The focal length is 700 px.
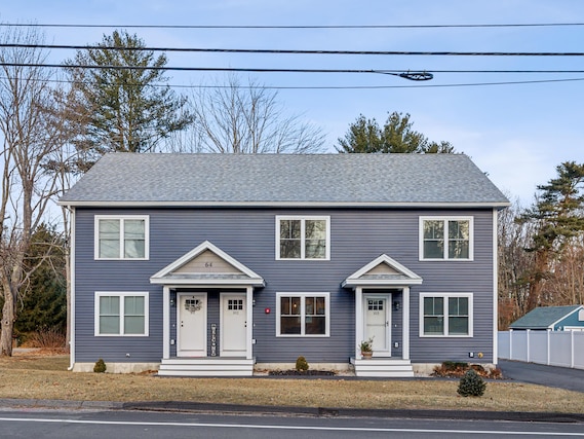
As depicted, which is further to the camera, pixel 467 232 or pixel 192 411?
pixel 467 232

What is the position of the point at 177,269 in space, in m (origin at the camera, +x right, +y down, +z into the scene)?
(-3.69, 1.61, 22.39)

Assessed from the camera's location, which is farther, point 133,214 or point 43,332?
point 43,332

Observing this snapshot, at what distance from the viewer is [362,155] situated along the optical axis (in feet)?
89.0

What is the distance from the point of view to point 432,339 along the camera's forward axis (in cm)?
2306

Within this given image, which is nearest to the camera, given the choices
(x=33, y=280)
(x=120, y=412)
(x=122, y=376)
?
(x=120, y=412)

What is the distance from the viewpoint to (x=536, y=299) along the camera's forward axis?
167 ft

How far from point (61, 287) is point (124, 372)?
82.6 ft

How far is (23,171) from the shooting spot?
29.5m

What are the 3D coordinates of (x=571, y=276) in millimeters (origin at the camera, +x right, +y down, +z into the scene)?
(19435, 3930, 48697)

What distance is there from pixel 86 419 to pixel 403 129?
126 feet

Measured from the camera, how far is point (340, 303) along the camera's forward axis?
76.2 ft

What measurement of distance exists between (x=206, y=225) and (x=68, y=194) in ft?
15.3

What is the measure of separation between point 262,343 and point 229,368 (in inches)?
69.7

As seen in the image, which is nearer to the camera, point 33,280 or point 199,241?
point 199,241

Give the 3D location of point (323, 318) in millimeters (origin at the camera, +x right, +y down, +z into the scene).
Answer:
(1057, 3273, 23207)

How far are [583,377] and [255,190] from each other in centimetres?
1266

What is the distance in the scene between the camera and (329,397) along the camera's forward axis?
15.3 meters

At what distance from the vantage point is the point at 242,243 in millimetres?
23353

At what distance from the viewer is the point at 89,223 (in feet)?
76.0

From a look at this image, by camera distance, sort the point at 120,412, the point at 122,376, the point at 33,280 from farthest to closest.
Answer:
1. the point at 33,280
2. the point at 122,376
3. the point at 120,412

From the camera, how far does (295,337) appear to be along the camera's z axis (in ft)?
75.8

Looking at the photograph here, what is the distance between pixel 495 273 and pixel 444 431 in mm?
12445
